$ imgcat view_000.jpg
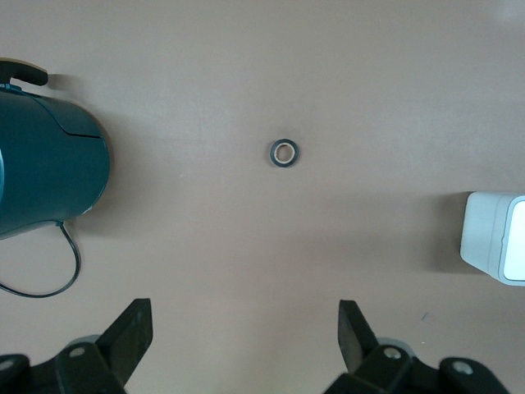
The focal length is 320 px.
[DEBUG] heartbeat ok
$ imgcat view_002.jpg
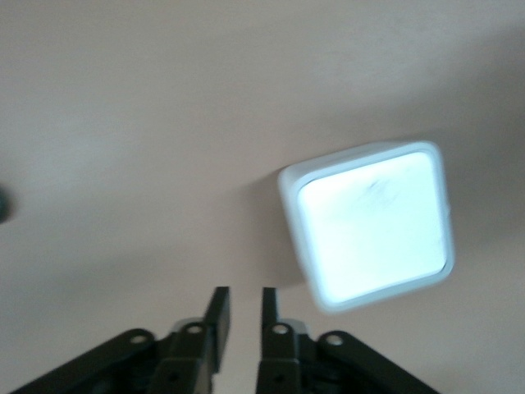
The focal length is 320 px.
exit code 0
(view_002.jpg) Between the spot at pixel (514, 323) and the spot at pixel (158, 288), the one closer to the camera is the spot at pixel (158, 288).
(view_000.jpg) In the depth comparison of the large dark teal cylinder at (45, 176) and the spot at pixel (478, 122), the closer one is the large dark teal cylinder at (45, 176).
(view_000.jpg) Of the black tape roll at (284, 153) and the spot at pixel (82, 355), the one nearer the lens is the spot at pixel (82, 355).
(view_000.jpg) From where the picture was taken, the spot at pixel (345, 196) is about 24.4 inches away.
